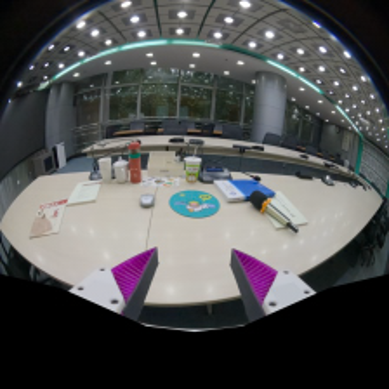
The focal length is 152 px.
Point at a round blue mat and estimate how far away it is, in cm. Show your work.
Pixel: (195, 204)
Edges: (169, 204), (219, 204)
Size in the image = 219 - 169 = 50 px
Actual size ≈ 22.0 cm
Depth = focal length × actual size / size in the image = 152 × 22.0 / 50 = 66.9 cm
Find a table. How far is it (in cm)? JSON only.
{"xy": [104, 235], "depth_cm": 43.2}
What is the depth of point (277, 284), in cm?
8.1
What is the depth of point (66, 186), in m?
0.700
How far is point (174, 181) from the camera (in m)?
0.851
